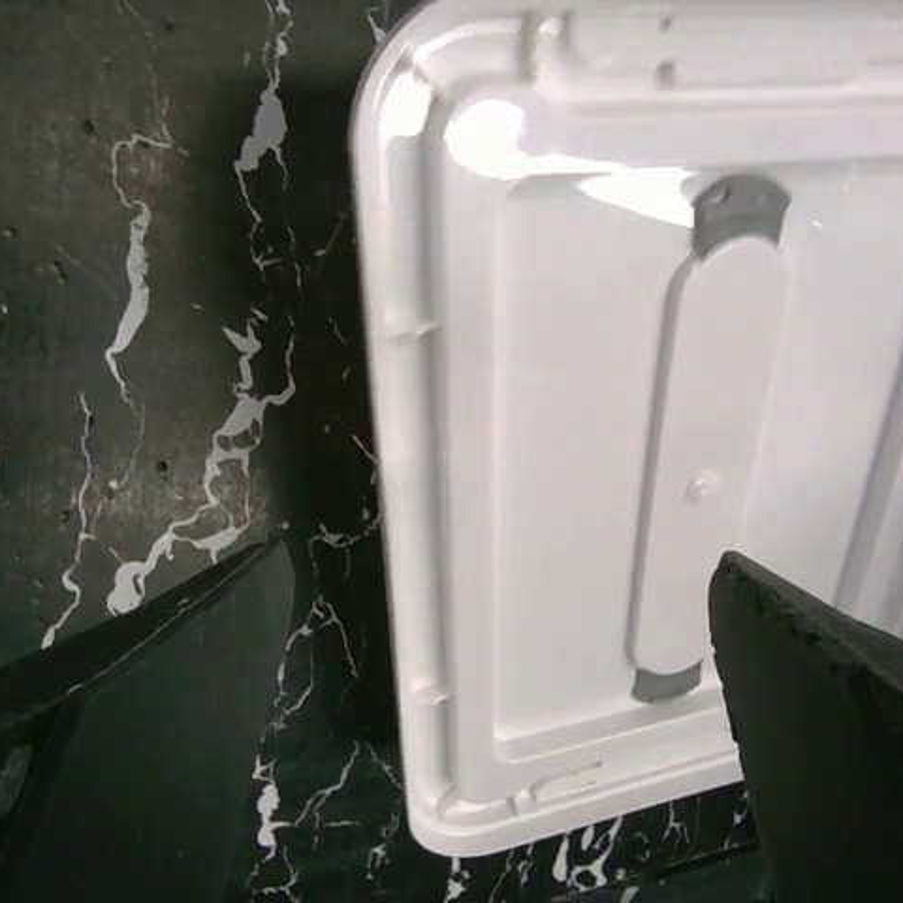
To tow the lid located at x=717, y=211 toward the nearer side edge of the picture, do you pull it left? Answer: No.
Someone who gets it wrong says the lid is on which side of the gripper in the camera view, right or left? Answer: Left.
